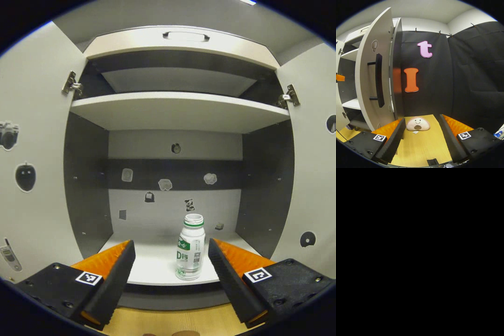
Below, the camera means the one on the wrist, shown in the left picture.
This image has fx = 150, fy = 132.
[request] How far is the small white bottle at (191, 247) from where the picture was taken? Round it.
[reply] about 25 cm
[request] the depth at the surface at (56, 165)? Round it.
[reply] about 20 cm
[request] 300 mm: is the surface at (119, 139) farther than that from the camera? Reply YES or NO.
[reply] YES
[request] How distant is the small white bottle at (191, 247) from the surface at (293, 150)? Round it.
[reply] about 32 cm
